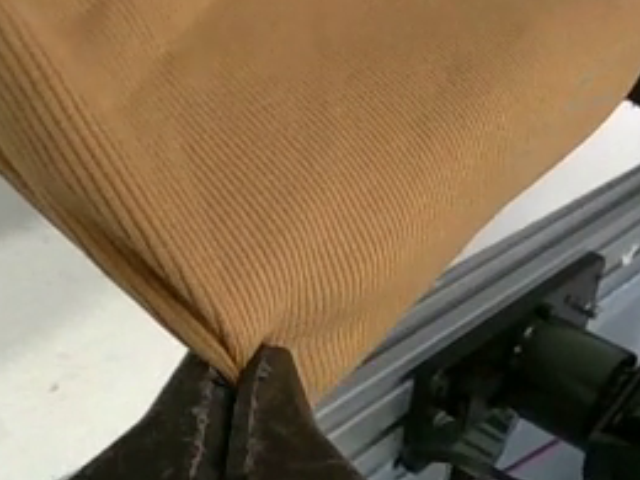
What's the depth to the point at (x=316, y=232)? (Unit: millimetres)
161 millimetres

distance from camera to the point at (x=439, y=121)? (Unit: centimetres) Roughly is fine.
19 centimetres

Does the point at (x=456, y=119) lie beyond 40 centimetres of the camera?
no

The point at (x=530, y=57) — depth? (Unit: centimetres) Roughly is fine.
22 centimetres

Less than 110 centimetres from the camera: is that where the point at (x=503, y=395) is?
yes

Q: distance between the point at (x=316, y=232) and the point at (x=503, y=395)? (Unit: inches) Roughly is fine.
16 inches

